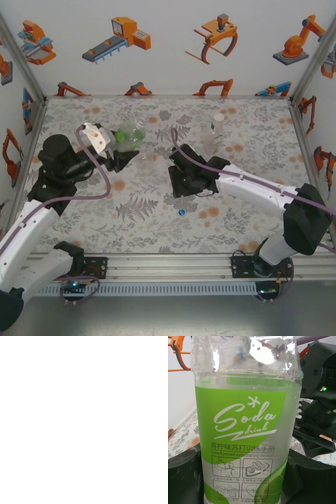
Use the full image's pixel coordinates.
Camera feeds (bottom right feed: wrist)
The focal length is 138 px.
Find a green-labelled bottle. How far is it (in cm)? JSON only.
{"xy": [245, 424], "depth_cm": 6.6}
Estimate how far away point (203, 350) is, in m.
0.068
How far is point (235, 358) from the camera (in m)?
0.065
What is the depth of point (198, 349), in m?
0.069
